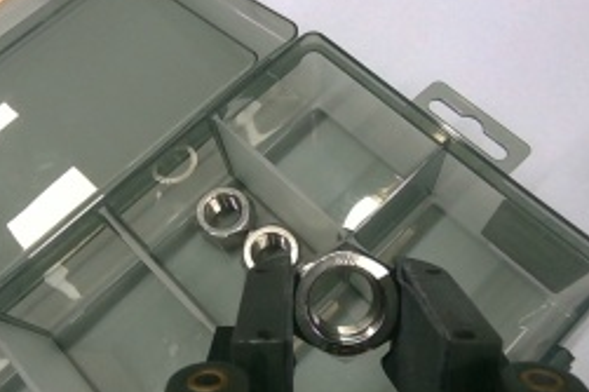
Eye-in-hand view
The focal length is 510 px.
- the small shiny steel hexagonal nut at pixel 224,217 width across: 21 mm.
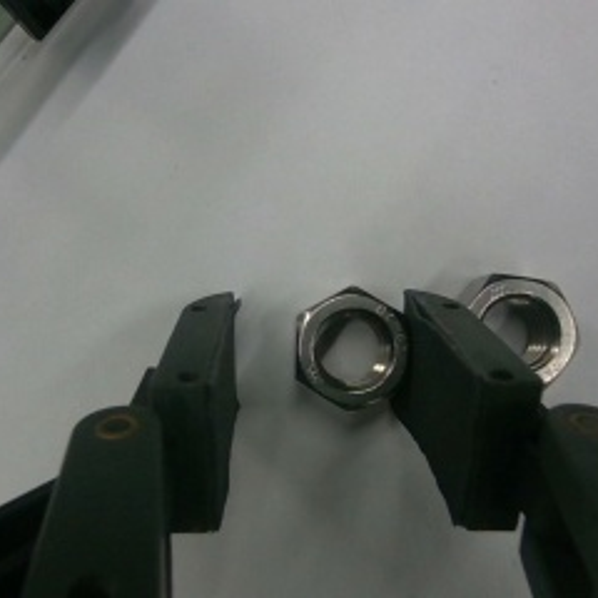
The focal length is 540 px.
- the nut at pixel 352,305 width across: 18 mm.
